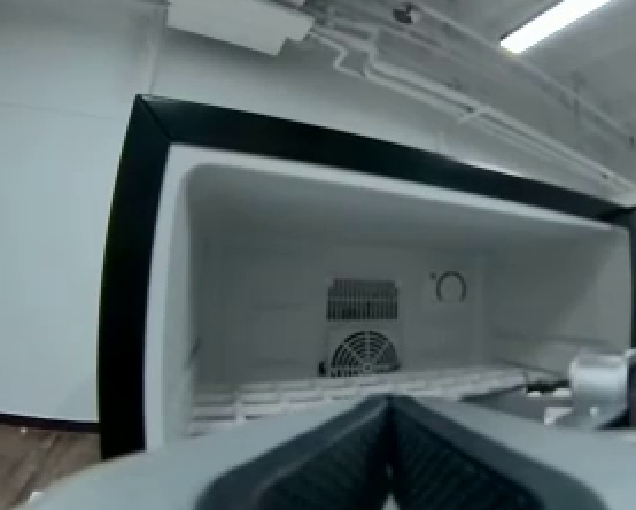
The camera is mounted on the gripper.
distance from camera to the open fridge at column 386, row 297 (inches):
15.7
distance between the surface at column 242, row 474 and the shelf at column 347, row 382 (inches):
11.8
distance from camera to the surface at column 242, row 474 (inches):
2.8
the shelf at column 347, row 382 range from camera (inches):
13.9
